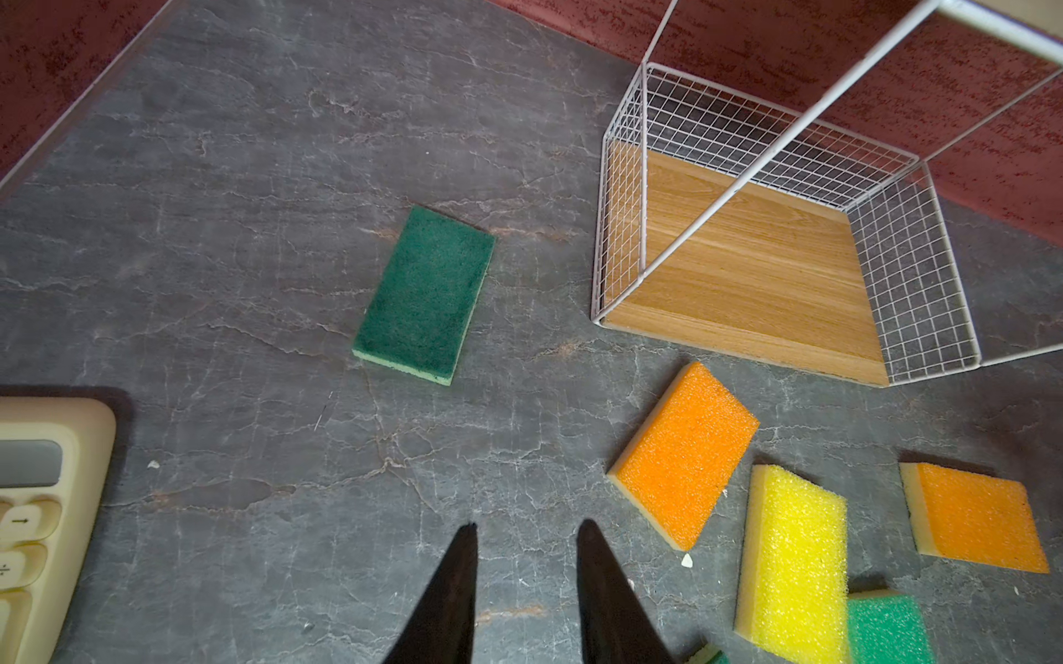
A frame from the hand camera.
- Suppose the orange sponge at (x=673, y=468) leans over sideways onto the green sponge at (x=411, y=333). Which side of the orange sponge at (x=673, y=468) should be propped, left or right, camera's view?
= left
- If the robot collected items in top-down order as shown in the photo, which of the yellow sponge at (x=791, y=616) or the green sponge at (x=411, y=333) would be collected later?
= the yellow sponge
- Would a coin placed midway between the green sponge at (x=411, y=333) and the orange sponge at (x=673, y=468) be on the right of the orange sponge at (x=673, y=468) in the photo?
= no
